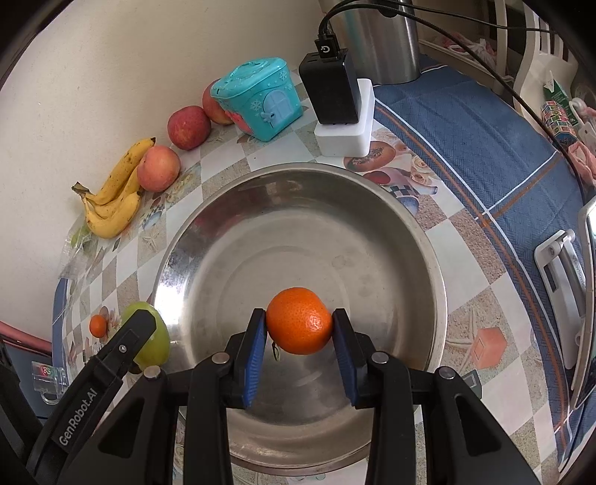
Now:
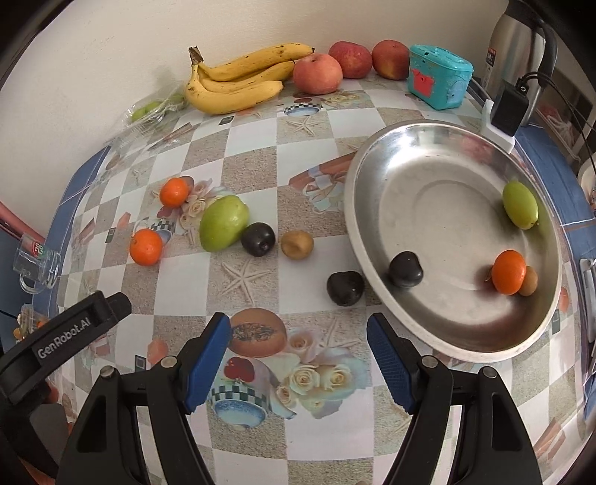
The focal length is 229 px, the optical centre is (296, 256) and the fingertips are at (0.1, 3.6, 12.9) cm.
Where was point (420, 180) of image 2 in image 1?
[228, 269]
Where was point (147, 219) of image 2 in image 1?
[96, 343]
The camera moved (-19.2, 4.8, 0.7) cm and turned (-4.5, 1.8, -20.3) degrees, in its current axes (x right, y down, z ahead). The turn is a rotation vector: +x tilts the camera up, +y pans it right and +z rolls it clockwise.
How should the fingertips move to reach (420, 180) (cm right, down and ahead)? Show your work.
Match in image 1: (228, 269)
Lens distortion: too large to triangulate
Depth by eye ~ 19.6 cm
Right of the camera ~ 12.4 cm
Down from the camera ~ -7.6 cm
Offset = (right, down, depth) - fingertips = (12.4, -7.6, 19.6) - (0.1, 3.6, 12.9) = (12.3, -11.2, 6.7) cm
Would closing now pinch that exact spot? no
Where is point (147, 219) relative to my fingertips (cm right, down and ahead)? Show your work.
Match in image 1: (96, 343)
Lens distortion: too large to triangulate
Depth by eye ~ 24.7 cm
Right of the camera ~ -19.3 cm
Down from the camera ~ -4.8 cm
Offset = (right, down, depth) - fingertips = (-19.3, -4.8, 24.7) - (0.1, 3.6, 12.9) = (-19.4, -8.4, 11.8) cm
Would closing now pinch that exact spot? no
